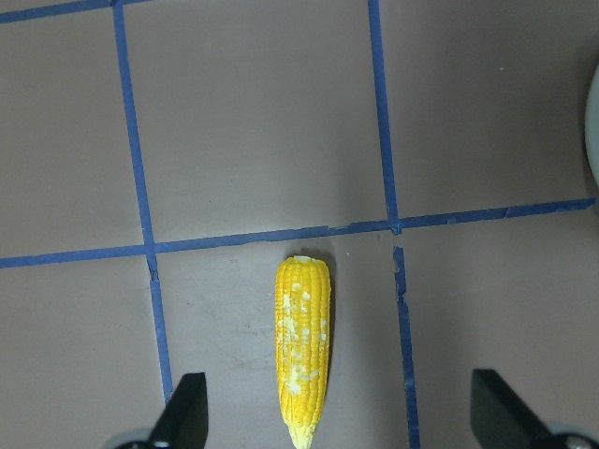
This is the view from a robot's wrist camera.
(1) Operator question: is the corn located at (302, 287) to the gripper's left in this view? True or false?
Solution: true
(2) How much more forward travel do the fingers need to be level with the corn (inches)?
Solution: 8.3
